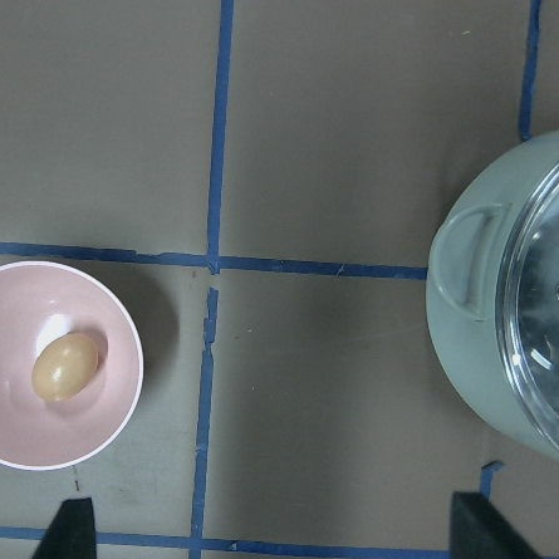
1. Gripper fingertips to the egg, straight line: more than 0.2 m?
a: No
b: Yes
b
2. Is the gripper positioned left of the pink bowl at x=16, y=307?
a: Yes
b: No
b
